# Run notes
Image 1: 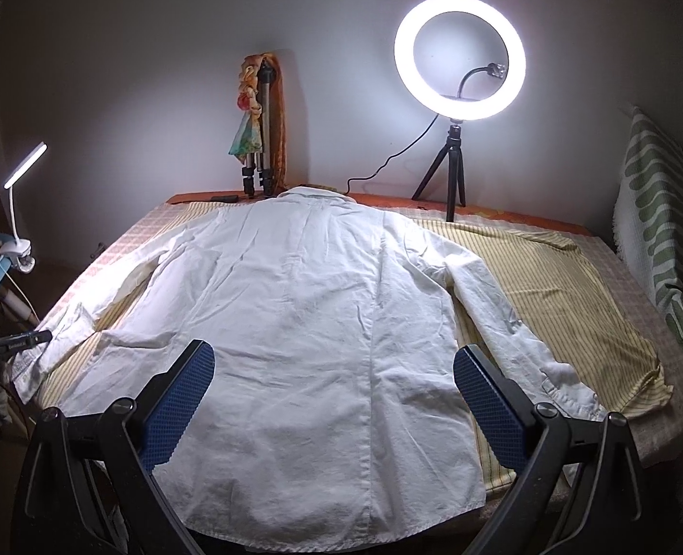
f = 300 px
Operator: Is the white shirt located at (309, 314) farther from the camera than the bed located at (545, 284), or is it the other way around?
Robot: The bed
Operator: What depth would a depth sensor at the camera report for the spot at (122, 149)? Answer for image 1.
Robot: 64.5 cm
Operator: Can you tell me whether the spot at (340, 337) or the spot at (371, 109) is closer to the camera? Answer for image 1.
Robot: The spot at (340, 337)
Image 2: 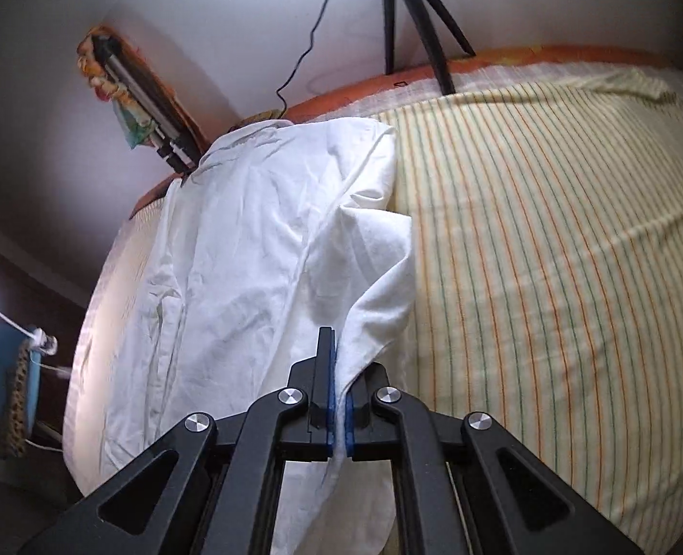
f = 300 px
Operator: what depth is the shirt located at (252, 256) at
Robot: 26.1 cm
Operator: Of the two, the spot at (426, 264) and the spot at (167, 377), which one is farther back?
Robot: The spot at (167, 377)
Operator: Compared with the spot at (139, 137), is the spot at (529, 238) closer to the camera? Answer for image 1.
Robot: Yes
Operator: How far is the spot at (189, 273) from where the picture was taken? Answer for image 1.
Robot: 40.4 cm
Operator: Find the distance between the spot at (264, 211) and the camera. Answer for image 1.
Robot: 56.8 cm
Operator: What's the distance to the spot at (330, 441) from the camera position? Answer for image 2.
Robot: 7.0 cm
